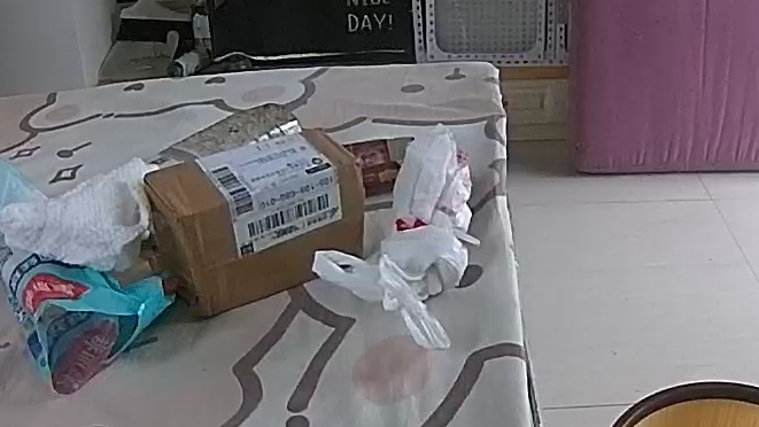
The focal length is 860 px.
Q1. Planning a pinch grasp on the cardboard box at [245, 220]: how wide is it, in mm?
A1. 96 mm

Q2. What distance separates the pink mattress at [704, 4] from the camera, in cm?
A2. 208.1 cm

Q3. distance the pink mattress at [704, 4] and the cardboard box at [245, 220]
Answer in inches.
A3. 73.9 in

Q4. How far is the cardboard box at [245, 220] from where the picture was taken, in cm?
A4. 50.8 cm

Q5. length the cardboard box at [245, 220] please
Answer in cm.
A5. 13.5 cm

